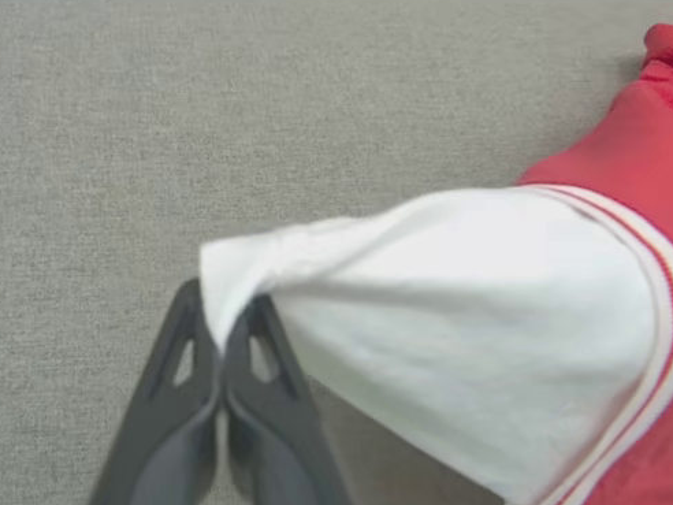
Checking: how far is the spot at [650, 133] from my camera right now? I'd say 319 mm.
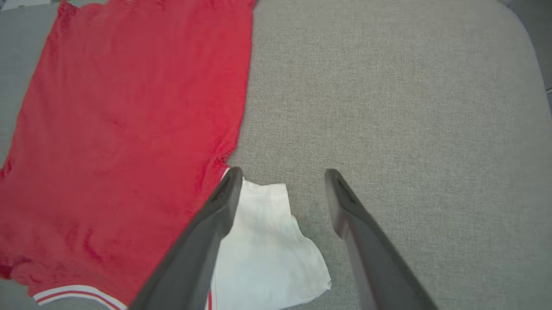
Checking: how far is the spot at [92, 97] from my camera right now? I'd say 254 mm.
